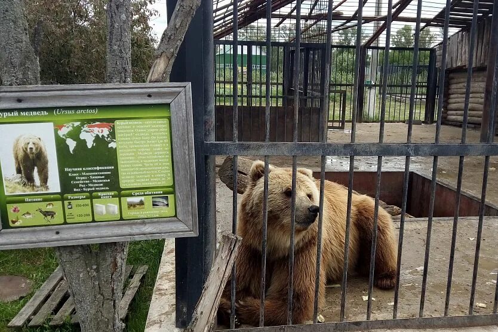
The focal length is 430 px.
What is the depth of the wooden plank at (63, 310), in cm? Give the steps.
Endpoints: (71, 297), (50, 325)
Actual size ~ 34.7 cm
Size in pixels = sqrt((71 - 50)**2 + (325 - 297)**2) = 35 px
Distance = focal length * actual size / size in pixels = 430 * 34.7 / 35 = 426.3 cm
